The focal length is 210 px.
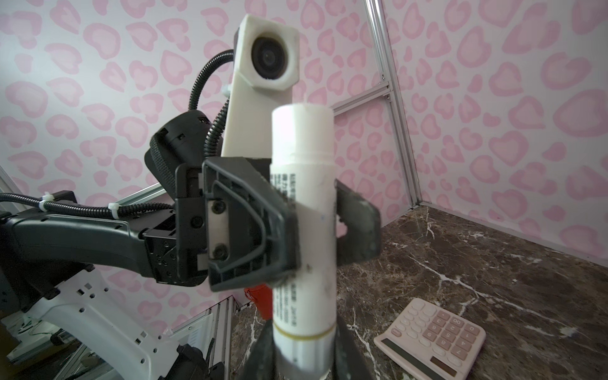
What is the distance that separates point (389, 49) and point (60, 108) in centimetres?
87.2

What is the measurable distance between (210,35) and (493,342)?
2.766 feet

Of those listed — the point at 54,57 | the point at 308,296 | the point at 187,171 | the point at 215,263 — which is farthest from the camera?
the point at 54,57

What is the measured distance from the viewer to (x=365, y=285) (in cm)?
53.0

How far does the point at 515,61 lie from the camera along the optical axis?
404 mm

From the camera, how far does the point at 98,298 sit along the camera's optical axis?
1.015ft

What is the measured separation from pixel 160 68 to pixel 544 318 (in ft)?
2.990

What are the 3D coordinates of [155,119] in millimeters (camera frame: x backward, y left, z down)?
(-558, 386, -174)

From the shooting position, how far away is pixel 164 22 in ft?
1.729

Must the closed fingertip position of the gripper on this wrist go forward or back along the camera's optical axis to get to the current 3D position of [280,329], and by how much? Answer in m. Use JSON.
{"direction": "back", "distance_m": 0.020}

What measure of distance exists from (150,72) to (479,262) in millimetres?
883

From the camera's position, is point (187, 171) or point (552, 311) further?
point (552, 311)

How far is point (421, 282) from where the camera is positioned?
0.478 metres

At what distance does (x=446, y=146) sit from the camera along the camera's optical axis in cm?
60.9

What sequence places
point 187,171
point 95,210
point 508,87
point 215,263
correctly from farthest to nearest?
point 508,87, point 95,210, point 187,171, point 215,263

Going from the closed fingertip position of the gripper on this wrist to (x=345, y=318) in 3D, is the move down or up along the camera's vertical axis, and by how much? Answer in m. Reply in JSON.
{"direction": "down", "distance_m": 0.214}

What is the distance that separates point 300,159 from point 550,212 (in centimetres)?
63.8

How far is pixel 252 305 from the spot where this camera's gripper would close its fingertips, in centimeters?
60.9

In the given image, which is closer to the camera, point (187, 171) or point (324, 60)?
point (187, 171)

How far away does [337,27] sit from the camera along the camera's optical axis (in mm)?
631

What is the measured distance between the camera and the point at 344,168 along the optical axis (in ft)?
2.377

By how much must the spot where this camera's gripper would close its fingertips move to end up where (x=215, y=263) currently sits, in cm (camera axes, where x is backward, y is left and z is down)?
(-1.3, 4.3, -1.6)

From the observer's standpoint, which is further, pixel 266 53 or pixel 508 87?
pixel 508 87

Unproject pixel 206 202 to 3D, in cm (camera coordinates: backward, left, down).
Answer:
(-11.3, 5.1, 0.6)

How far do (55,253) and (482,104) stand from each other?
77.1 cm

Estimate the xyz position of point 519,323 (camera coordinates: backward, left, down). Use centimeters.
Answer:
(-34.5, -35.2, 20.2)

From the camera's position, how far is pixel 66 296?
0.934 feet
